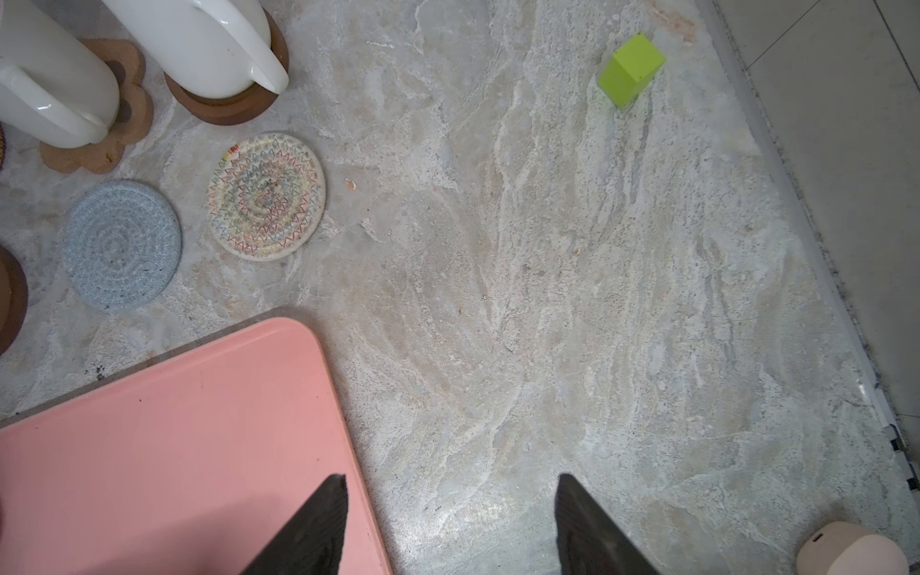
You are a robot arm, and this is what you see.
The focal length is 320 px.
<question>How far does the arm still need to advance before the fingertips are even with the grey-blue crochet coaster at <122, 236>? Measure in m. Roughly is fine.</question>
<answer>About 0.22 meters along the axis.</answer>
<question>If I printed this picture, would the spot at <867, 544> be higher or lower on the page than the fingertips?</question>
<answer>The spot at <867, 544> is lower in the picture.</answer>
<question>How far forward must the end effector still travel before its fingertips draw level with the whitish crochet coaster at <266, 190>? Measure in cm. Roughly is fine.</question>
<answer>I'd say 23 centimeters.</answer>
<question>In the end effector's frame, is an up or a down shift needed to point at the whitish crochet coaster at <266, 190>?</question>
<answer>You'd move up.</answer>
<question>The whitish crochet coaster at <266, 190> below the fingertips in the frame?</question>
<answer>No.</answer>
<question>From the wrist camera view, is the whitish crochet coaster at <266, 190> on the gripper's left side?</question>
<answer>yes</answer>
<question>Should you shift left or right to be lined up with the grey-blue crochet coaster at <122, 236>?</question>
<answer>The answer is left.</answer>
